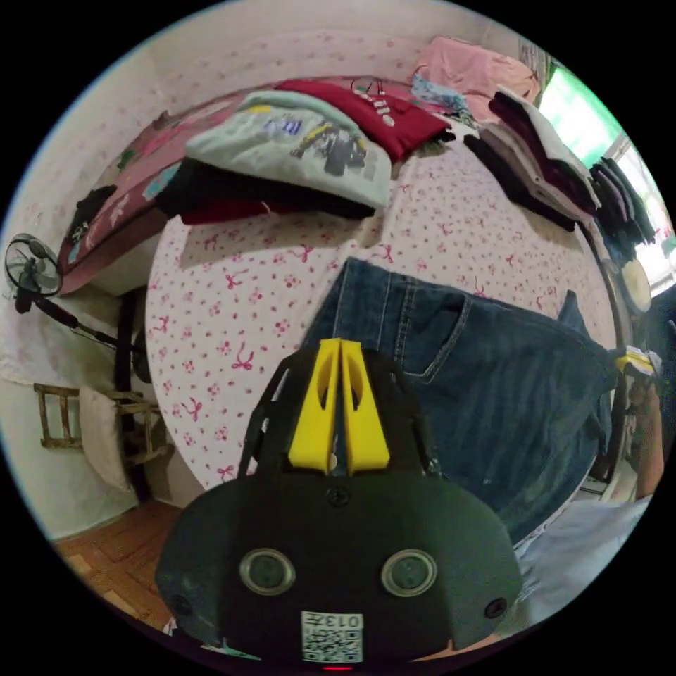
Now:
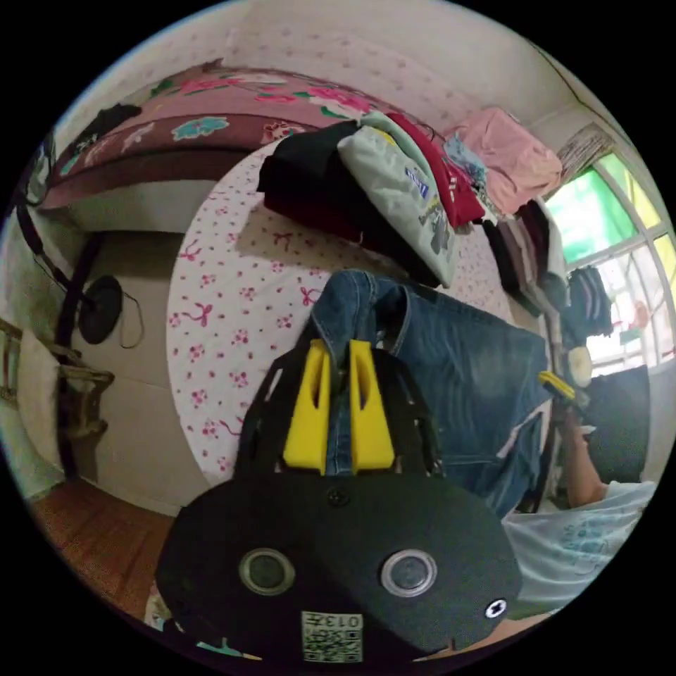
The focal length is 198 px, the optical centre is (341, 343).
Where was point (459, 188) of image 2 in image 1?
[400, 112]
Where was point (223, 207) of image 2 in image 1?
[171, 239]
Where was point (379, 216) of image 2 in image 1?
[255, 178]
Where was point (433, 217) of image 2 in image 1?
[319, 143]
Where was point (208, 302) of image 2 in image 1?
[165, 313]
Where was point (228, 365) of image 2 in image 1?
[179, 356]
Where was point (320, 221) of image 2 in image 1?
[227, 212]
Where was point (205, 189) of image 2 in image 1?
hidden
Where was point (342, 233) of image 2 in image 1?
[250, 211]
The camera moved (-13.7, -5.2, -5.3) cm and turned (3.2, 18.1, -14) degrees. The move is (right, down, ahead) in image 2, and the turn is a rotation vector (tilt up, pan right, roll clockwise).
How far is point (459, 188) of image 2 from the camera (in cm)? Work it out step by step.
Same point in image 1: (400, 112)
Lens distortion: too large to triangulate
Estimated depth ≈ 32.9 cm
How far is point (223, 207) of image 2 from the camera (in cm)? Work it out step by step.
Same point in image 1: (171, 239)
Lens distortion: too large to triangulate
Estimated depth ≈ 20.1 cm
